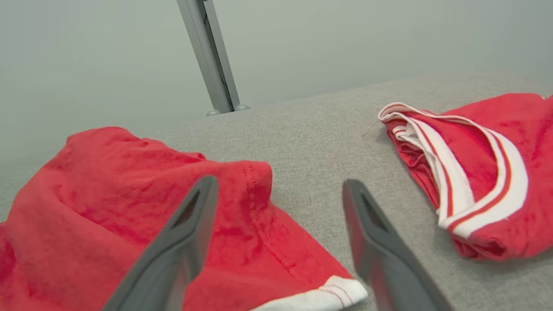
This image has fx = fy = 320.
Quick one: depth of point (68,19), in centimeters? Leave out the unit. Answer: 63.4
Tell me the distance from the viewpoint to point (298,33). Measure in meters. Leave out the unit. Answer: 0.657
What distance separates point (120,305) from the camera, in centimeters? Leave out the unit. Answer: 6.2
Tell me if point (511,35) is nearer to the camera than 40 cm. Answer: no
